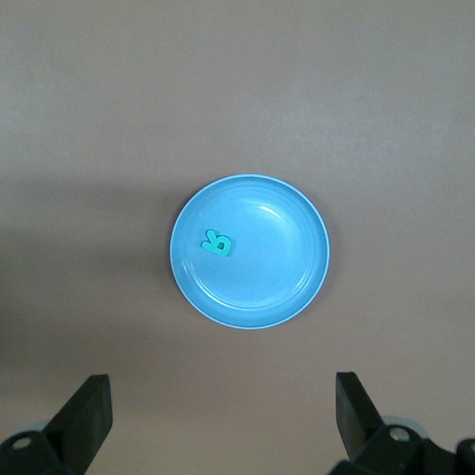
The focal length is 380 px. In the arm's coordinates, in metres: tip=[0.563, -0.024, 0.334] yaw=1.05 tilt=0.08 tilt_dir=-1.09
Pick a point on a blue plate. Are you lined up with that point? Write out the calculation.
Blue plate: pixel (250, 237)
Where the gripper would land: (249, 239)
Offset right in the picture ~ 0.002 m
Offset up in the picture ~ 0.001 m
Picture right, in the arm's axes = (cos(yaw), sin(yaw)) = (cos(1.05), sin(1.05)) = (0.498, 0.867)
Picture up, in the arm's axes = (-sin(yaw), cos(yaw)) = (-0.867, 0.498)
Move = offset right * picture right + offset up * picture up = 0.002 * (0.498, 0.867) + 0.001 * (-0.867, 0.498) = (0.000, 0.002) m
Goal = tip + move = (0.563, -0.024) + (0.000, 0.002) = (0.563, -0.022) m
Length of the move = sqrt(0.000**2 + 0.002**2) = 0.002 m
Lined up (within 0.02 m)? 0.002 < 0.02, so yes
